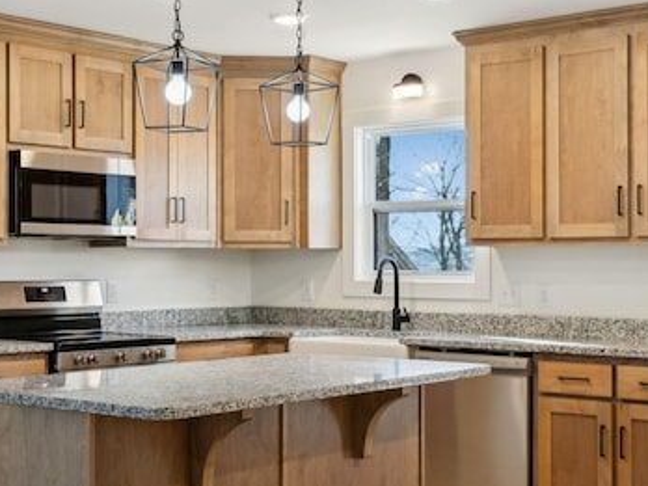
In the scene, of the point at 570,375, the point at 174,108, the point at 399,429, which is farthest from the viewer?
the point at 174,108

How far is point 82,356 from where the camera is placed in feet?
16.3

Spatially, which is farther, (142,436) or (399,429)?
(399,429)

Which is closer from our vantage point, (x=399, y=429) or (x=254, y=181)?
(x=399, y=429)

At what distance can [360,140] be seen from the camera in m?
6.41

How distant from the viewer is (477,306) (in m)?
5.88

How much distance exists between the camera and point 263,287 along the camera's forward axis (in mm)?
6791

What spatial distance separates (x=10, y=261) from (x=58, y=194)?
1.53 feet

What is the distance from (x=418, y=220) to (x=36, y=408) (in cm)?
355

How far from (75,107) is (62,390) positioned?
2634 millimetres

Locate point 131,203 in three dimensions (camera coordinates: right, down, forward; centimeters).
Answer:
(-96, -19, 564)

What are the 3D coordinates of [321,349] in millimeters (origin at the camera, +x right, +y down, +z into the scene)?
(-15, 524, 5661)

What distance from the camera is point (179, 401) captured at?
2.88 m

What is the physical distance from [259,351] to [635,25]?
7.92 ft

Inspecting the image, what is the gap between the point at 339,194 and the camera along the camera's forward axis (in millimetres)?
6462

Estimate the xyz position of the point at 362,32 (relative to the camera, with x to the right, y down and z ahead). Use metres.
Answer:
(0.18, -1.02, 5.60)

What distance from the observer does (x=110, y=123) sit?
5583 mm

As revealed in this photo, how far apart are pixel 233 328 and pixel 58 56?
5.67 ft

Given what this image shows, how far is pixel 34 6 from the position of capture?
4940mm

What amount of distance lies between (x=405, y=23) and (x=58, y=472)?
10.3 ft

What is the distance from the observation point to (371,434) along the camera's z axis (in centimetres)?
383

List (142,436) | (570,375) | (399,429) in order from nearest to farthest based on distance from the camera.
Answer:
1. (142,436)
2. (399,429)
3. (570,375)
